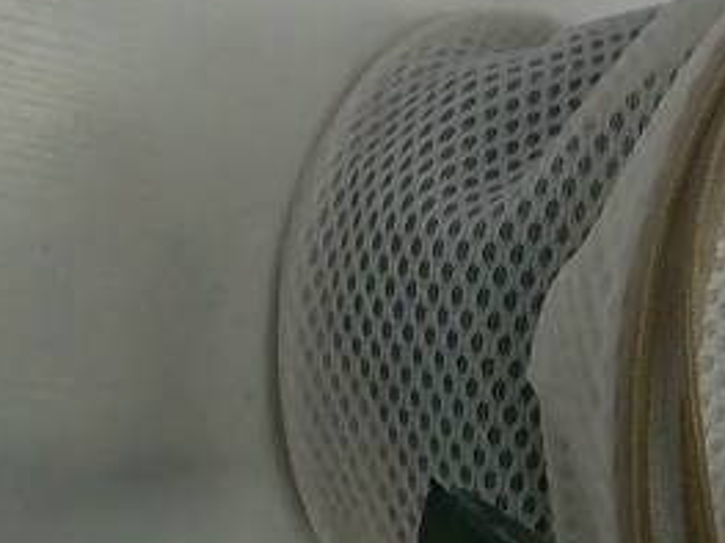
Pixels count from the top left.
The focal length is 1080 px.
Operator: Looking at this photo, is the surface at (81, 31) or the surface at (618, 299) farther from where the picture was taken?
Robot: The surface at (81, 31) is deeper.
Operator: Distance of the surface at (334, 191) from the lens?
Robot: 243 millimeters or so.
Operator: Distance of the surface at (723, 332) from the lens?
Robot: About 174 millimeters from the camera.
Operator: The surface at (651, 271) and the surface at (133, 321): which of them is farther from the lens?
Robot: The surface at (133, 321) is the more distant one.
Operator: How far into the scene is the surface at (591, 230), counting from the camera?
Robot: It's about 189 millimeters away.
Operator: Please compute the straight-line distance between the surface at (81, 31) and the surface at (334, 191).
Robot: About 68 millimeters.
